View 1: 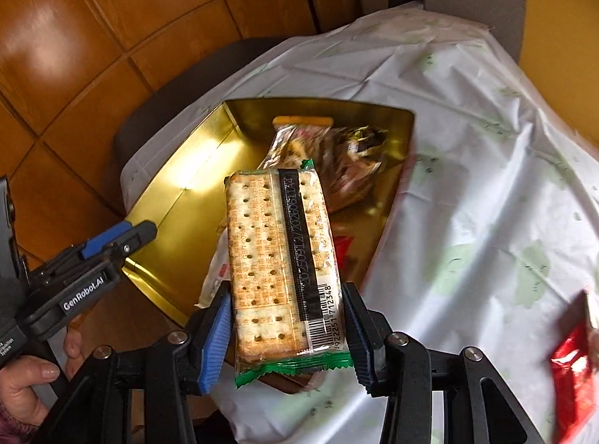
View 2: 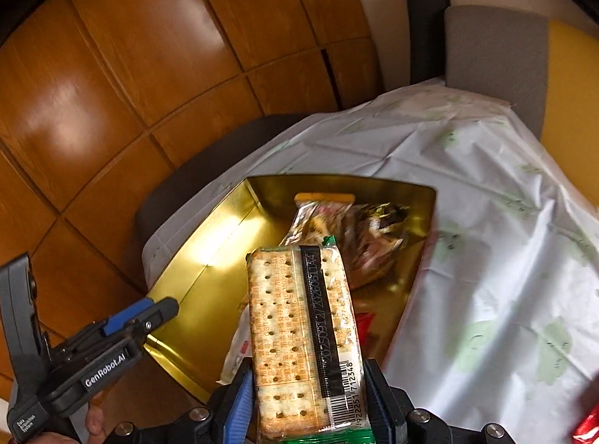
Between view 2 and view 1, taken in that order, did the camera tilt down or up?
down
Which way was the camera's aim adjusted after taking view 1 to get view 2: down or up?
up
